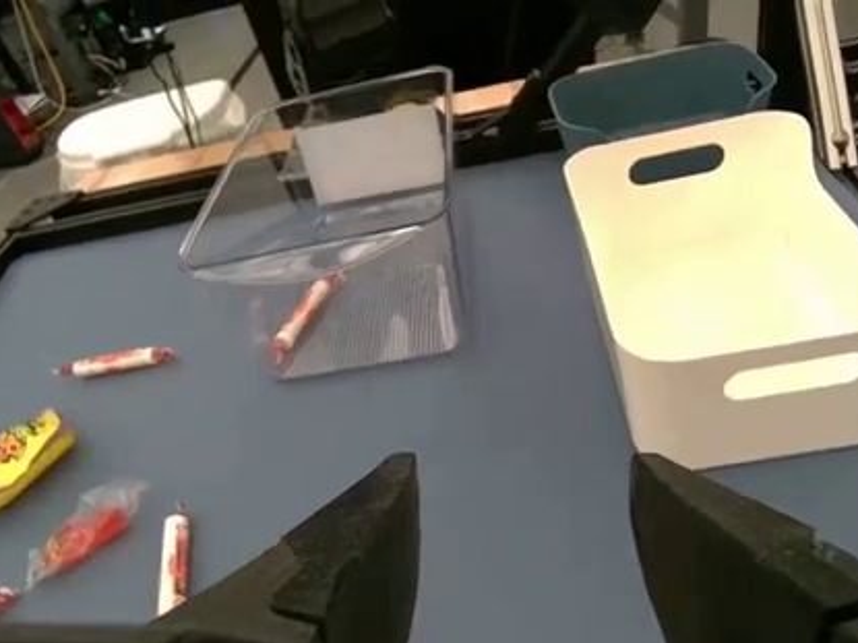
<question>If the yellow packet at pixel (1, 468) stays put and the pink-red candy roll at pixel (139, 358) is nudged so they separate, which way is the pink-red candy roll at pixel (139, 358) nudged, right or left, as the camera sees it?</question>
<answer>Right.</answer>
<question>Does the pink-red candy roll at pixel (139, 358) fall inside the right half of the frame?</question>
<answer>No.</answer>
